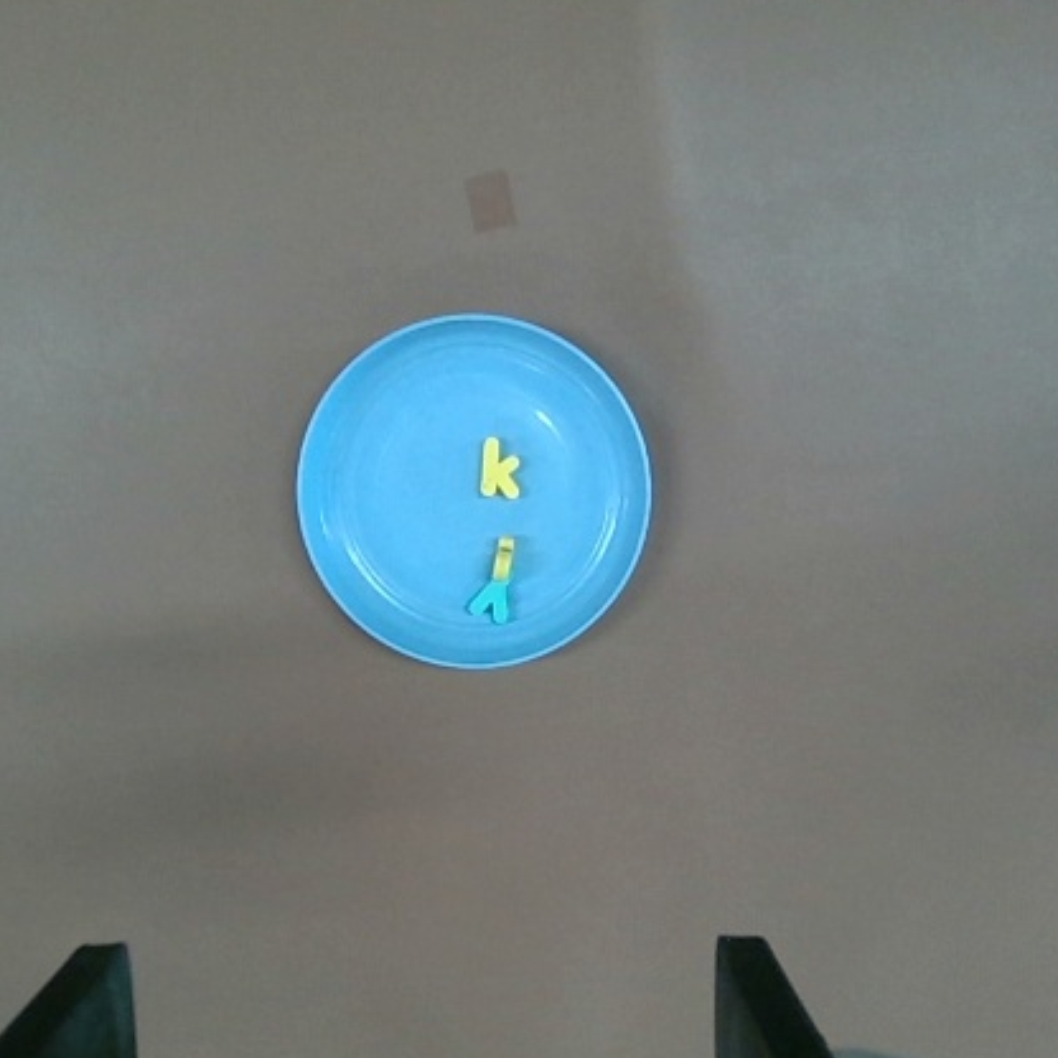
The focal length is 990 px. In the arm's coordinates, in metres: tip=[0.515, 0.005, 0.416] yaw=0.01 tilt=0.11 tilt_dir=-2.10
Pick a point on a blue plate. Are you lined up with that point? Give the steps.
Blue plate: pixel (400, 522)
Where the gripper would land: (514, 561)
Gap right in the image ≈ -0.066 m
Gap up in the image ≈ 0.023 m
Image right, in the arm's axes = (cos(yaw), sin(yaw)) = (cos(0.01), sin(0.01)) = (1.000, 0.010)
Image up, in the arm's axes = (-sin(yaw), cos(yaw)) = (-0.010, 1.000)
Move = gap right × image right + gap up × image up = -0.066 × (1.000, 0.010) + 0.023 × (-0.010, 1.000) = (-0.066, 0.022) m
Target = tip + move = (0.515, 0.005) + (-0.066, 0.022) = (0.449, 0.027) m
Length of the move = √((-0.066)² + 0.022²) = 0.070 m
Lined up (within 0.02 m)? 0.070 ≥ 0.02, so no
